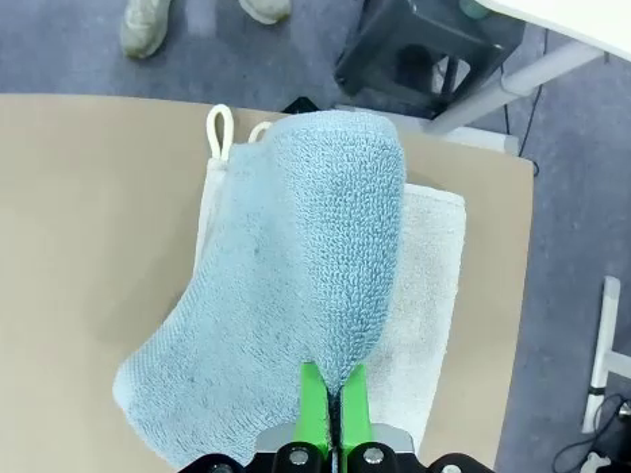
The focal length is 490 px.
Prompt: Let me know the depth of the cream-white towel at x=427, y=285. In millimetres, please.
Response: About 310 mm.

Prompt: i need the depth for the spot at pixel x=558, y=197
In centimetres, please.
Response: About 131.8 cm.

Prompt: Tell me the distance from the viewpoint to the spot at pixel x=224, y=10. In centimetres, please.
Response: About 119.7 cm.

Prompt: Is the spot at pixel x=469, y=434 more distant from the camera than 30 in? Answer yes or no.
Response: No.

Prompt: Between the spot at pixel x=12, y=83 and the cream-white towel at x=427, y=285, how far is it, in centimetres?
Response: About 128.7 cm.

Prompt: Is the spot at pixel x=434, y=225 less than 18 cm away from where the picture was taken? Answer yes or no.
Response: No.

